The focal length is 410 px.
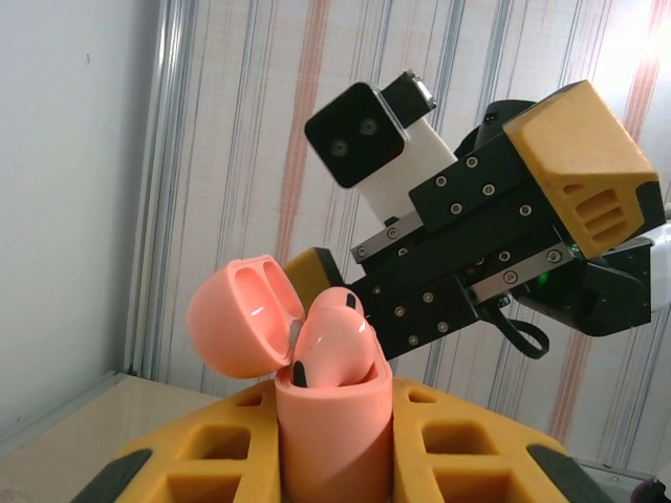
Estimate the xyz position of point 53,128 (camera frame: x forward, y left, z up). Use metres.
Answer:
(0.598, 0.409, 0.181)

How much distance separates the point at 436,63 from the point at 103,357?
0.82 m

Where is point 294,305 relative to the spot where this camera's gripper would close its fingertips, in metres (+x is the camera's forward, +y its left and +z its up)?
(0.006, 0.011, 0.022)

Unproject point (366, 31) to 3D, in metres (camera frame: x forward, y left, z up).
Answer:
(0.679, -0.057, 0.364)

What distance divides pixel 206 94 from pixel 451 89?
428 mm

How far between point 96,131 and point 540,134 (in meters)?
0.75

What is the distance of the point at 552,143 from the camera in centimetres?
10.3

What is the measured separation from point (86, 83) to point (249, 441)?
74.1 cm

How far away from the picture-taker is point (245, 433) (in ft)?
0.23

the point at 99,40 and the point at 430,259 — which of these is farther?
the point at 99,40

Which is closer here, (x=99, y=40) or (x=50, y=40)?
(x=50, y=40)

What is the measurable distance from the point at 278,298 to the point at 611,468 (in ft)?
2.83

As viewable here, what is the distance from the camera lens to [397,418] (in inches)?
2.89

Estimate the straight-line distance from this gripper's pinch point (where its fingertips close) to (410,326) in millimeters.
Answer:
104

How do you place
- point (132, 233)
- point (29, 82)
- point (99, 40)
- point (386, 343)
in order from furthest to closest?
point (132, 233) → point (99, 40) → point (29, 82) → point (386, 343)

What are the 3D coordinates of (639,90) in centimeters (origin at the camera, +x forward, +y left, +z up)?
(62.6, -47.3, 24.7)

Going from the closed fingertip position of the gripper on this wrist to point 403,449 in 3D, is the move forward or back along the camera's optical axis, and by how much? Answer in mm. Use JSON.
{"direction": "back", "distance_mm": 28}

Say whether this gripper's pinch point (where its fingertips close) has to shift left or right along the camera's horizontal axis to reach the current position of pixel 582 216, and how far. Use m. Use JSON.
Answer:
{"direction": "right", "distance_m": 0.069}

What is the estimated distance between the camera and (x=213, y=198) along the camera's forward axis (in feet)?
2.49

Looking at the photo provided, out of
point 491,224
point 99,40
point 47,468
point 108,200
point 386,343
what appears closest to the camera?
point 491,224

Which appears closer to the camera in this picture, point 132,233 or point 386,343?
point 386,343

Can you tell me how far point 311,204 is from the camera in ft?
2.39

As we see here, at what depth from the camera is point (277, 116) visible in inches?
28.33

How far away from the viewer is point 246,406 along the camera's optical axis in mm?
82

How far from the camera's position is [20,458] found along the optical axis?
50.4 centimetres

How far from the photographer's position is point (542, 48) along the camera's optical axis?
25.21 inches

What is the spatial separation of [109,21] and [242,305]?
778 millimetres
